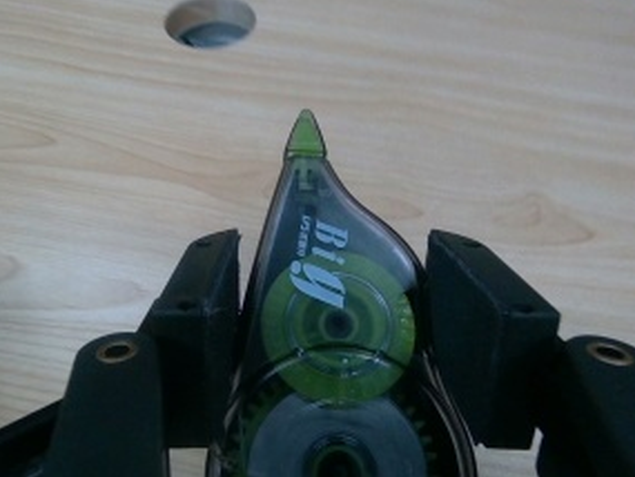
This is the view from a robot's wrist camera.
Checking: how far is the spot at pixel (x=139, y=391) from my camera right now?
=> The camera is 5.9 centimeters from the spot at pixel (x=139, y=391).
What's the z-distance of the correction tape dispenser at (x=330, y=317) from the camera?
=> Depth: 8.2 centimeters.
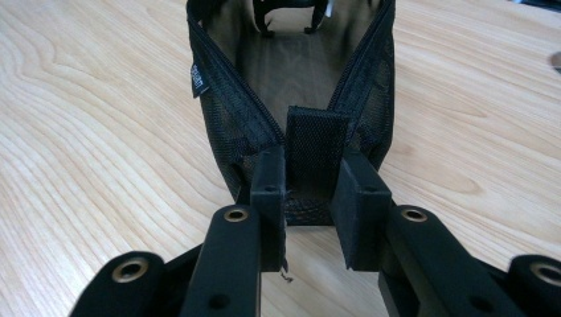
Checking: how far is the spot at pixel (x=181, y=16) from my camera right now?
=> The camera is 29.8 centimeters from the spot at pixel (x=181, y=16).
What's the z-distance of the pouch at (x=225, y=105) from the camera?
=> Depth: 10.7 centimeters.
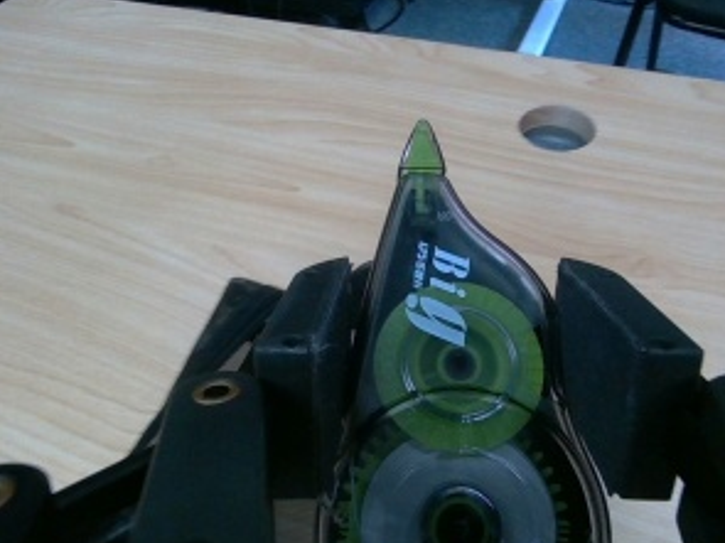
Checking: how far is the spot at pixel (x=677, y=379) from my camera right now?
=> The camera is 6.9 centimeters from the spot at pixel (x=677, y=379).
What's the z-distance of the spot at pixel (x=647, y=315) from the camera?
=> Depth: 7.8 centimeters.
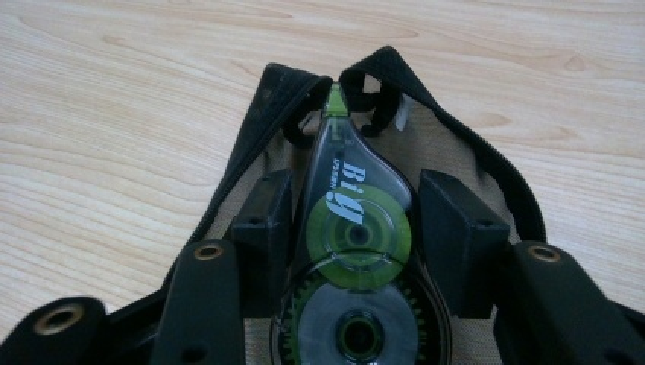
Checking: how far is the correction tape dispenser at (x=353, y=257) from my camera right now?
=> The camera is 8.0 centimeters from the correction tape dispenser at (x=353, y=257).
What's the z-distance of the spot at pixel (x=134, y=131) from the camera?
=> Depth: 21.8 centimeters.
